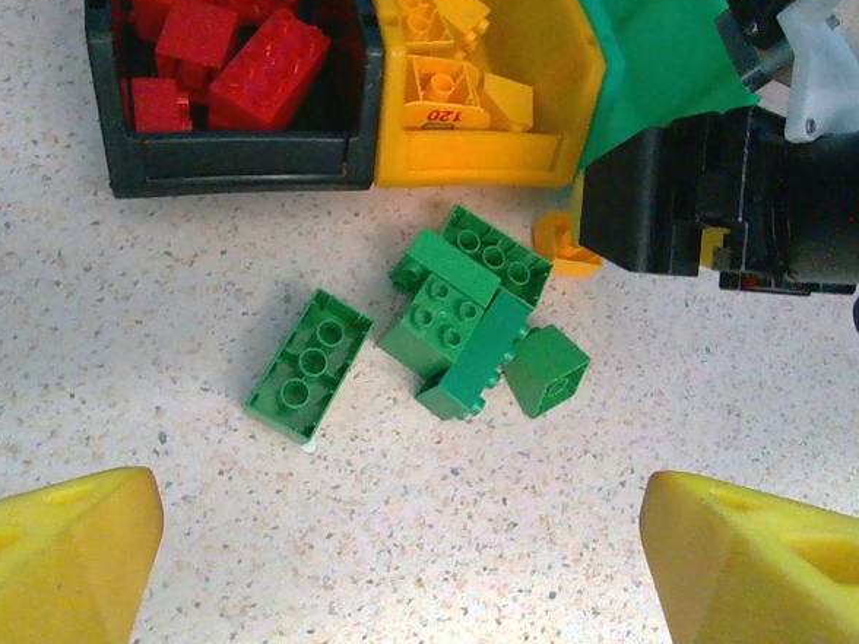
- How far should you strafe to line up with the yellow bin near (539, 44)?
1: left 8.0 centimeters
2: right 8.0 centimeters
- 2
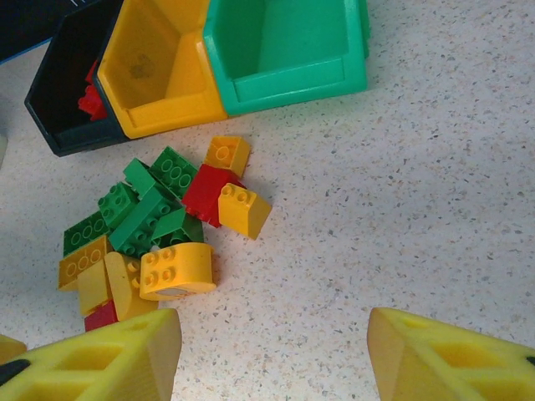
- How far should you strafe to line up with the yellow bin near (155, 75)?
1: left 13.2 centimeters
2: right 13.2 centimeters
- 1
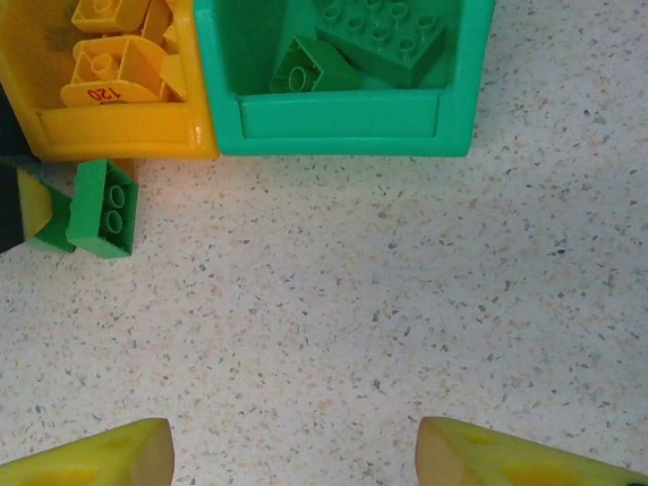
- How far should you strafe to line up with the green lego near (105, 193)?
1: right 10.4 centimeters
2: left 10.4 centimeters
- 2
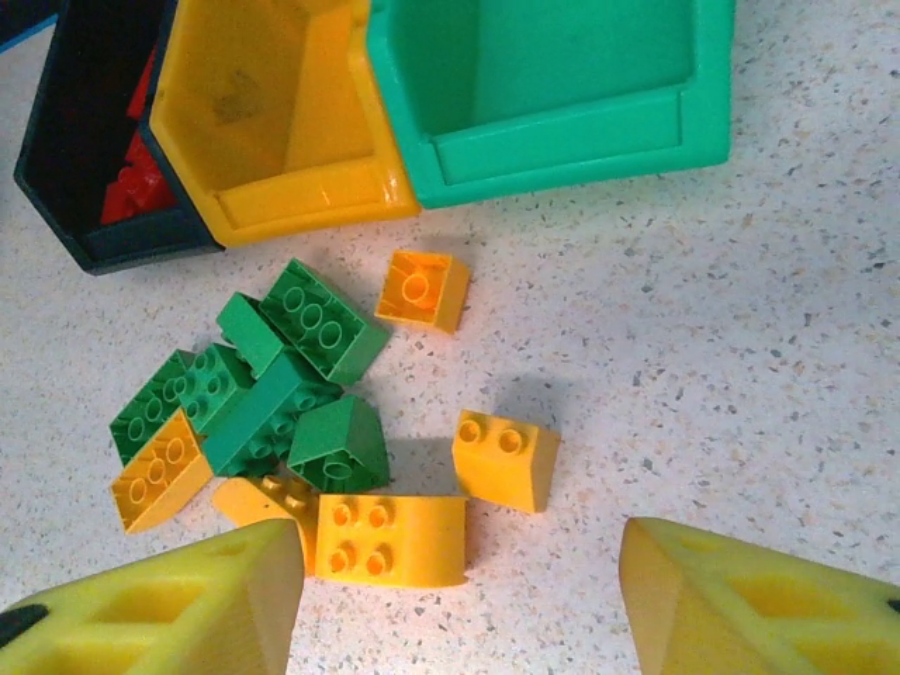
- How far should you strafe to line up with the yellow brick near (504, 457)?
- right 1.7 centimeters
